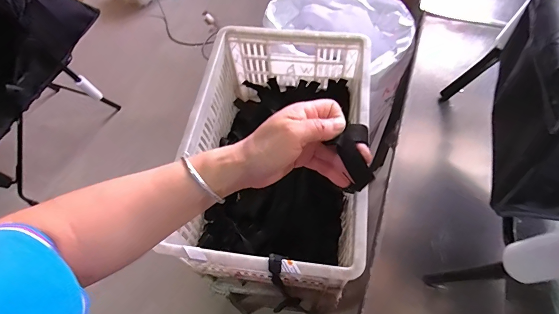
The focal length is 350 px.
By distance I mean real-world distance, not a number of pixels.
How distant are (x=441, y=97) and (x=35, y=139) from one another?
131.5cm

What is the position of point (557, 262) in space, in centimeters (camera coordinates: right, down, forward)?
(25.7, 9.7, 32.2)

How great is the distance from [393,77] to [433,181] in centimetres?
26.2

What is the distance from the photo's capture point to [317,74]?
2.405 ft

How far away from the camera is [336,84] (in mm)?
753

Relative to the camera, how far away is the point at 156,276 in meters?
1.13

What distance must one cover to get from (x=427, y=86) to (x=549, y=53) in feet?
1.35

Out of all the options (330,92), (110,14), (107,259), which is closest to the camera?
(107,259)

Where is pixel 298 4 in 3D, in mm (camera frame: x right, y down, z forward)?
(49, -402, 918)

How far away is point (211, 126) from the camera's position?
62.5cm

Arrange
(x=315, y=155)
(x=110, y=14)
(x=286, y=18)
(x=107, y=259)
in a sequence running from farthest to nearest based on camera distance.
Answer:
(x=110, y=14) → (x=286, y=18) → (x=315, y=155) → (x=107, y=259)

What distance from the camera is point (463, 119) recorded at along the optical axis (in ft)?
2.19

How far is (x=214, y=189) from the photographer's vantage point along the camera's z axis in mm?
334

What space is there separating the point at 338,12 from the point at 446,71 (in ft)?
1.27

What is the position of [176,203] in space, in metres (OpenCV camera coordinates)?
(-0.096, 0.043, 0.323)

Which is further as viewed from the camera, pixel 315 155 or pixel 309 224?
pixel 309 224

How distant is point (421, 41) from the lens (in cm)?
74.4

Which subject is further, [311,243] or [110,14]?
[110,14]

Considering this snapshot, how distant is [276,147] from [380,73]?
503mm

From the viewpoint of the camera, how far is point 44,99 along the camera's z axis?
1.27 m

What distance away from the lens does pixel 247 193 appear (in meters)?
0.64

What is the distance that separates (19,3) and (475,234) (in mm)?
1120

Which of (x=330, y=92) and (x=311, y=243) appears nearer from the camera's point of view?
(x=311, y=243)
